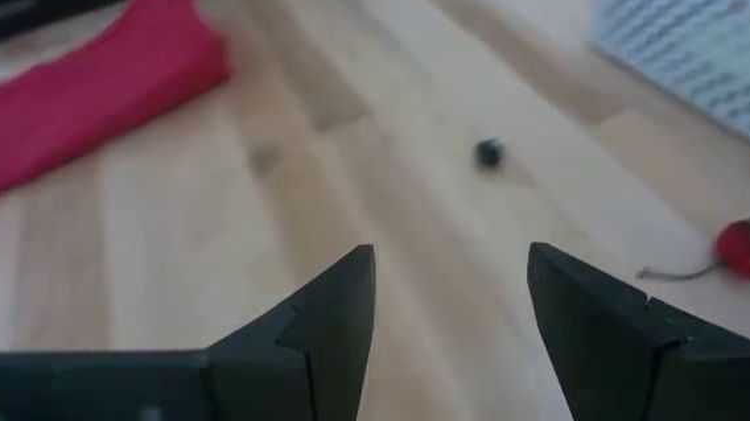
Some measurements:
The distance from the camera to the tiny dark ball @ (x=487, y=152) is 23 centimeters.
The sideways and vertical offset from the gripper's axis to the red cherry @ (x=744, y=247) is 12 centimeters to the right and 3 centimeters down.
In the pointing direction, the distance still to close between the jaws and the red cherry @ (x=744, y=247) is 6 centimeters.
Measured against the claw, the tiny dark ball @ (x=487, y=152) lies right.
